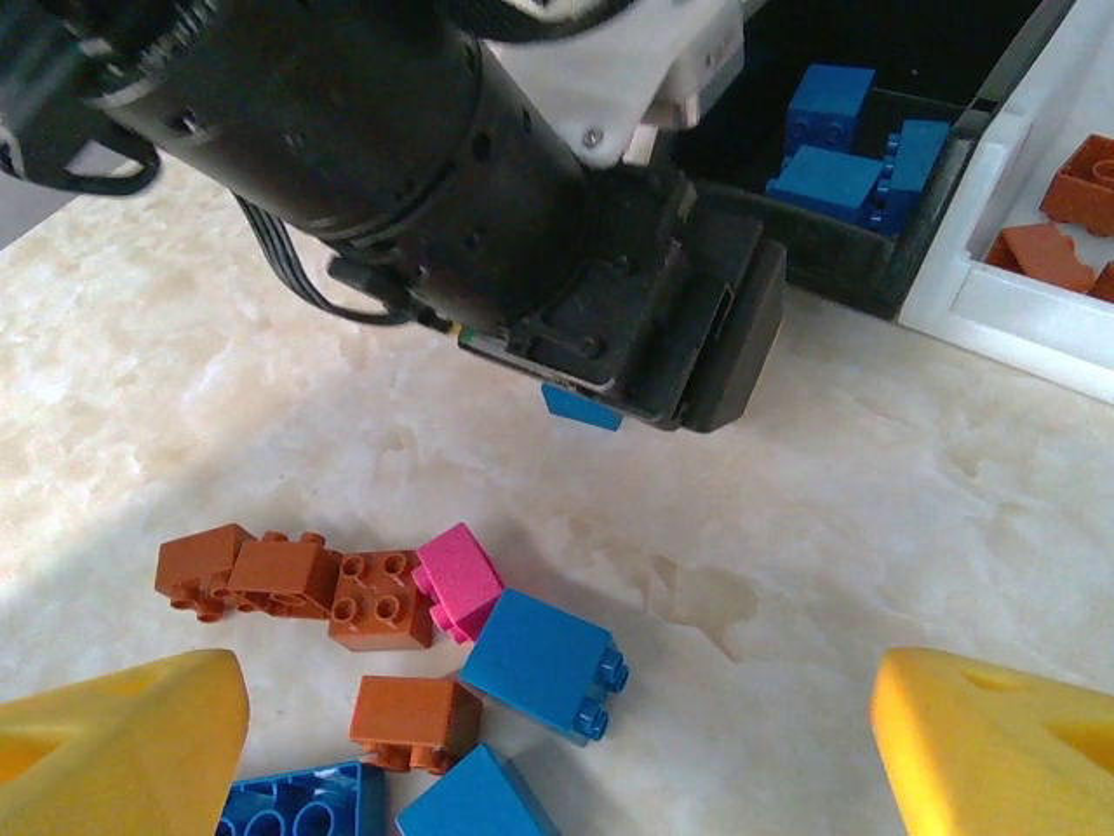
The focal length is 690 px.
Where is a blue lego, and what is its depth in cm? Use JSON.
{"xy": [543, 660], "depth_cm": 20.8}
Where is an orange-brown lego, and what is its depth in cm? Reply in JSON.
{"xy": [411, 723], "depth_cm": 20.5}
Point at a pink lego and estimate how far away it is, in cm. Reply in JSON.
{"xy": [458, 575], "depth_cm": 23.0}
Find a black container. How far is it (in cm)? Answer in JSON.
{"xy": [949, 60], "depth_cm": 33.6}
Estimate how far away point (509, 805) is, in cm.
18.8
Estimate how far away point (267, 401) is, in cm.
33.5
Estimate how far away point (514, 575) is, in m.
0.26
